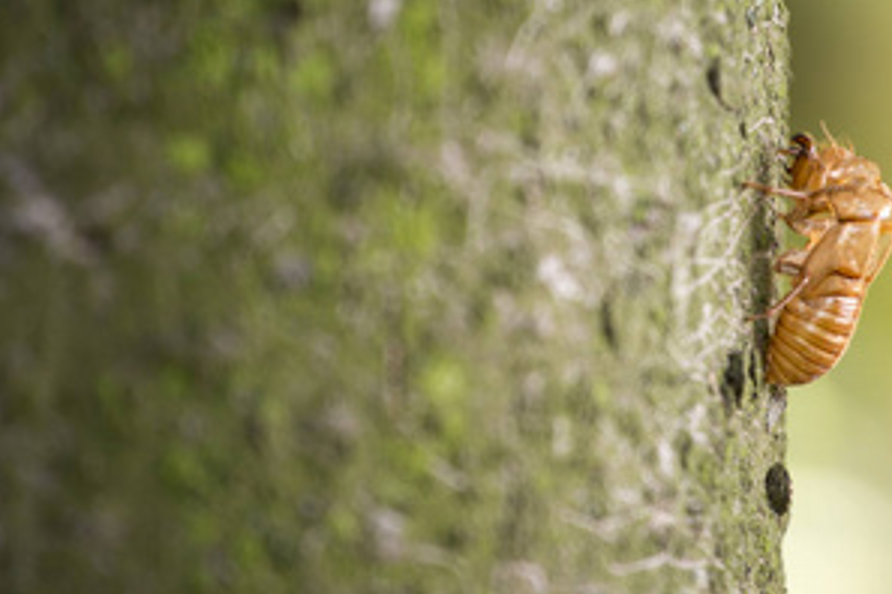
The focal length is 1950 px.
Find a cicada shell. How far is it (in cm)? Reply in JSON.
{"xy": [827, 256], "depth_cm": 22.1}
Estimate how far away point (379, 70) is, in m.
0.158
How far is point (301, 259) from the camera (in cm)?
15.6
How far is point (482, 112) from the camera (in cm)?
16.1
